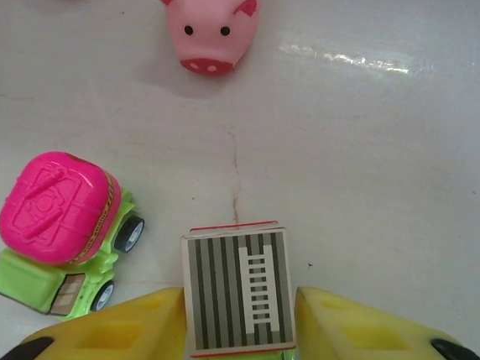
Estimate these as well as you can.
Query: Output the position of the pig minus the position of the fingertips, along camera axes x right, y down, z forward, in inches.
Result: [-0.4, -3.3, 0.2]
